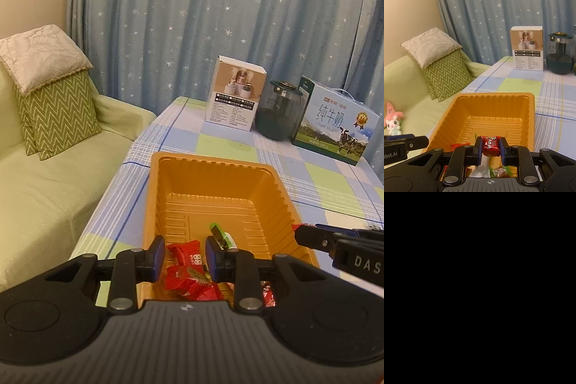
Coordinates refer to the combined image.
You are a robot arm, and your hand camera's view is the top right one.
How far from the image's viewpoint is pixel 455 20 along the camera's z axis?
4.141ft

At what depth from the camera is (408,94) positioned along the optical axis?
3.744 ft

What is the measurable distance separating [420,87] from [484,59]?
0.678m

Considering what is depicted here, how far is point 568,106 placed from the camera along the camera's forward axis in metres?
0.332

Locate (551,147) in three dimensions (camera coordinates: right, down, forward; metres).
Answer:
(0.155, 0.110, 0.249)

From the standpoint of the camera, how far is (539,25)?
2.327 feet

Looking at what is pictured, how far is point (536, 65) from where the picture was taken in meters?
0.529

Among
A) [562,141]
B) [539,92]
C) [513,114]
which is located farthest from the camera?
[539,92]

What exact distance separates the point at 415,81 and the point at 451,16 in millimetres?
783

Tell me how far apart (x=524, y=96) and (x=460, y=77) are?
947 millimetres

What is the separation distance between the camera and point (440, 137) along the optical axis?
288 mm

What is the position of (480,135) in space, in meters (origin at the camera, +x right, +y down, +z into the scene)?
(0.000, 0.098, 0.331)

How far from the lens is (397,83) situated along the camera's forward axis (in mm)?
1052

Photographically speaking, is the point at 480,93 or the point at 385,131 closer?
the point at 480,93

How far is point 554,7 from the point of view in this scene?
1.854 feet

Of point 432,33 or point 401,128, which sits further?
point 432,33

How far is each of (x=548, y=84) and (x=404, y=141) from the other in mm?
462
